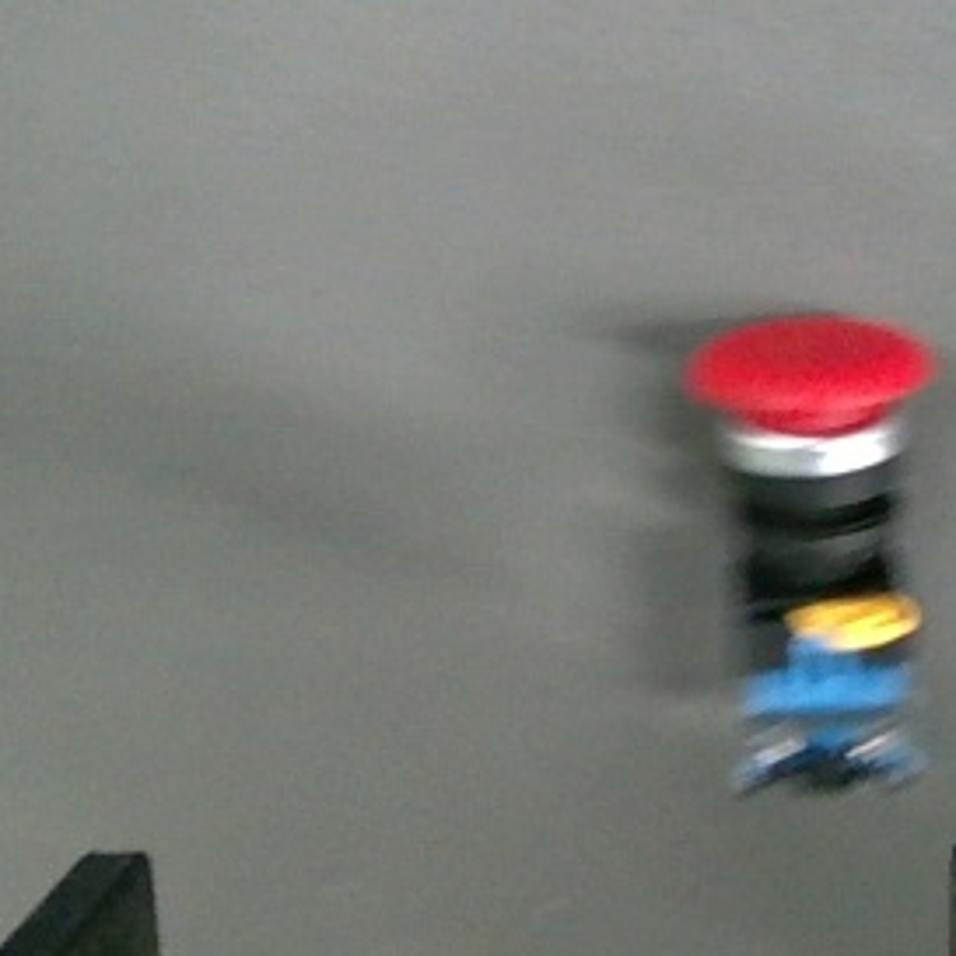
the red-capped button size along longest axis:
4 centimetres
